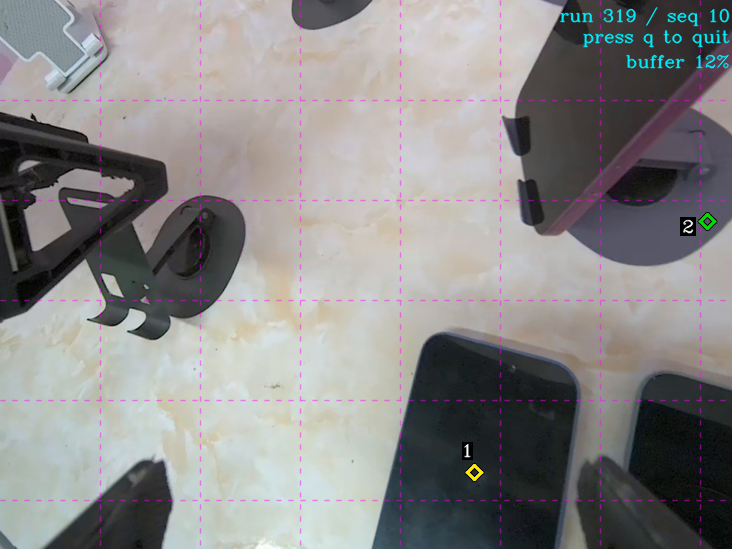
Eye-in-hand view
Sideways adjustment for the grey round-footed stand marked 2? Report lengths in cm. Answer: Right by 15.4 cm
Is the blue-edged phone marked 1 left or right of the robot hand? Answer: Right
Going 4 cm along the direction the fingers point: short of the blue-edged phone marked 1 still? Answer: Yes
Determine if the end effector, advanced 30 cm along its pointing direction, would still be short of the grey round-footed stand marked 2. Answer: No
